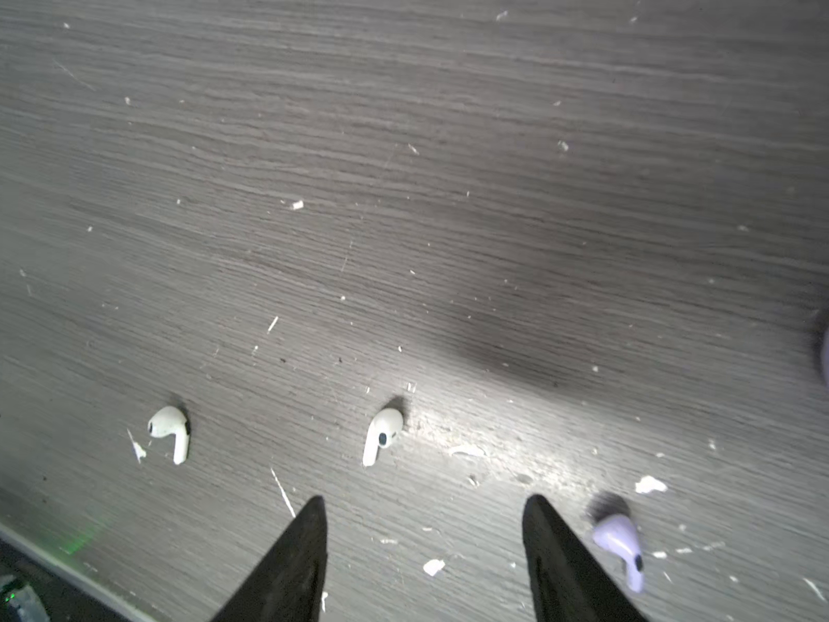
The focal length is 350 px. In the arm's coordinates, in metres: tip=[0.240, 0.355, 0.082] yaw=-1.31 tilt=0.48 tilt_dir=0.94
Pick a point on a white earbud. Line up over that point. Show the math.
White earbud: pixel (383, 433)
Where the gripper would land: (469, 418)
Gap right in the image ~ -0.035 m
Gap up in the image ~ -0.004 m
Image right, in the arm's axes = (cos(yaw), sin(yaw)) = (cos(-1.31), sin(-1.31)) = (0.258, -0.966)
Image up, in the arm's axes = (-sin(yaw), cos(yaw)) = (0.966, 0.258)
Move = gap right * image right + gap up * image up = -0.035 * (0.258, -0.966) + (-0.004) * (0.966, 0.258) = (-0.013, 0.033) m
Target = tip + move = (0.240, 0.355) + (-0.013, 0.033) = (0.227, 0.388) m
Length of the move = sqrt((-0.013)**2 + 0.033**2) = 0.035 m
Lined up to begin with (within 0.02 m)? 0.035 >= 0.02, so no
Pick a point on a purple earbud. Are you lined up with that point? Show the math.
Purple earbud: pixel (620, 538)
Where the gripper would land: (469, 418)
Gap right in the image ~ 0.061 m
Gap up in the image ~ -0.035 m
Image right, in the arm's axes = (cos(yaw), sin(yaw)) = (cos(-1.31), sin(-1.31)) = (0.258, -0.966)
Image up, in the arm's axes = (-sin(yaw), cos(yaw)) = (0.966, 0.258)
Move = gap right * image right + gap up * image up = 0.061 * (0.258, -0.966) + (-0.035) * (0.966, 0.258) = (-0.018, -0.068) m
Target = tip + move = (0.240, 0.355) + (-0.018, -0.068) = (0.222, 0.287) m
Length of the move = sqrt((-0.018)**2 + (-0.068)**2) = 0.070 m
Lined up (within 0.02 m)? 0.070 >= 0.02, so no
